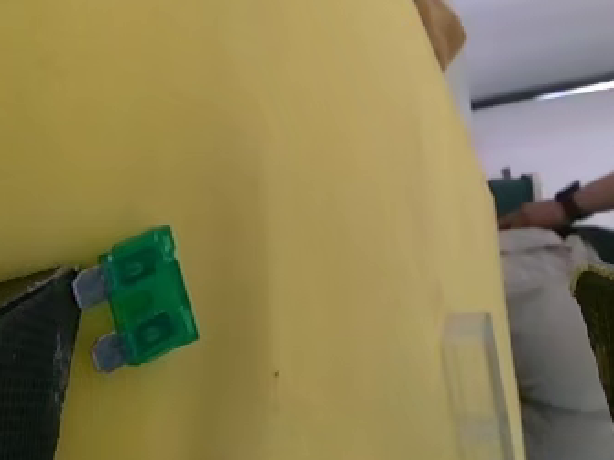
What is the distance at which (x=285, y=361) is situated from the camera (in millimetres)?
180

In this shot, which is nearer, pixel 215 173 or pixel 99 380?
pixel 99 380

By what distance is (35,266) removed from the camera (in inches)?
4.06

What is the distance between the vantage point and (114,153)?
12.8 cm

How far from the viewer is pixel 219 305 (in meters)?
0.153

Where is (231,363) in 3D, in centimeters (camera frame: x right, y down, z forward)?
(-1.6, 2.9, 15.4)

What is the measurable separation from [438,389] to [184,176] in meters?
0.246

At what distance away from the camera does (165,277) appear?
0.369 feet

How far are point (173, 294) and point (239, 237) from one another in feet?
0.187

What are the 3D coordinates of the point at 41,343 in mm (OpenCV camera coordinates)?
(-30, 13, 80)

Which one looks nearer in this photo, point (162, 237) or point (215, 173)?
point (162, 237)

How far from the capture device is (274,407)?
169 millimetres

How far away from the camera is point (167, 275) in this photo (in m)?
0.113

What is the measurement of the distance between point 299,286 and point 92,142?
0.293 ft

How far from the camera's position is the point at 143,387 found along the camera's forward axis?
123 millimetres

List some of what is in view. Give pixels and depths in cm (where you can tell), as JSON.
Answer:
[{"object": "clear cover", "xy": [479, 405]}, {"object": "green fuse", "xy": [140, 299], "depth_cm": 11.2}]
